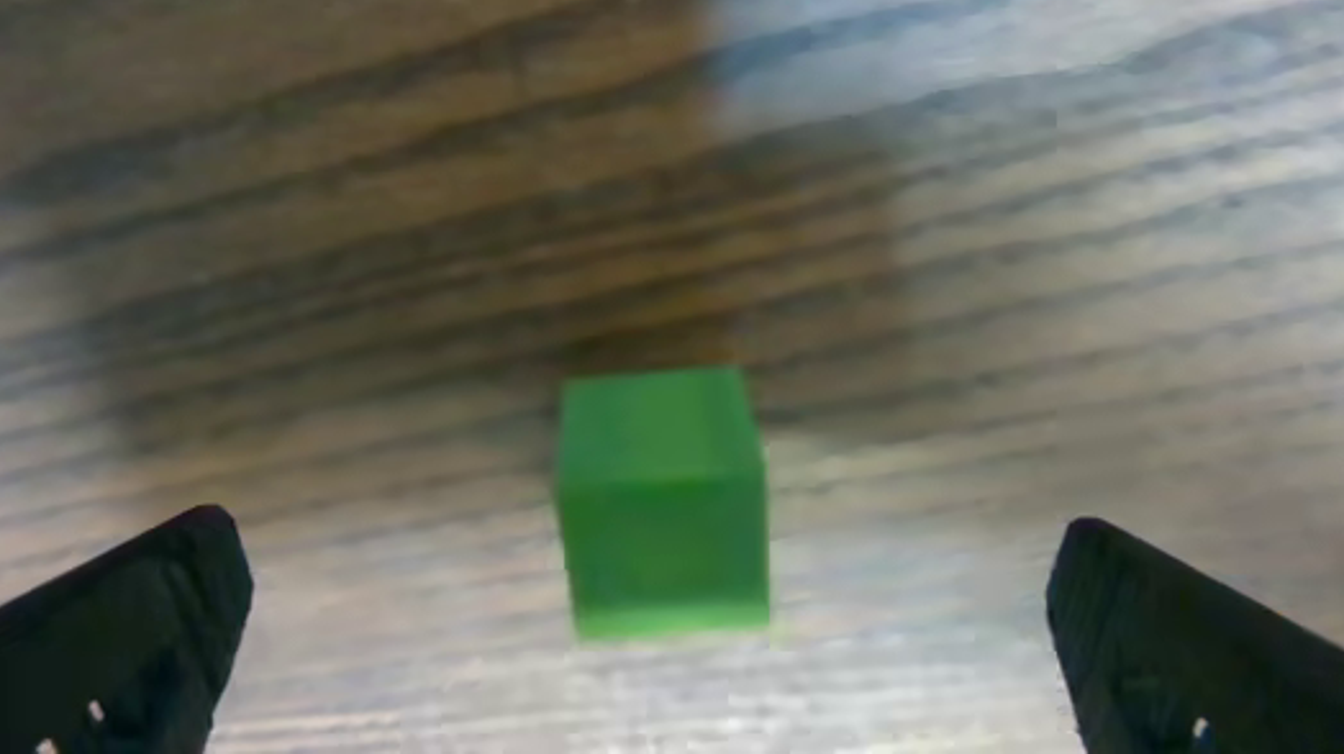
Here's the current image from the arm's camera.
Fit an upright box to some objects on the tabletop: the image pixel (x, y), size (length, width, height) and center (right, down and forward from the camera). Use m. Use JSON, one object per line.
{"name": "green cube", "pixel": [660, 475], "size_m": [0.025, 0.023, 0.029], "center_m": [-0.001, 0.015, 0.115]}

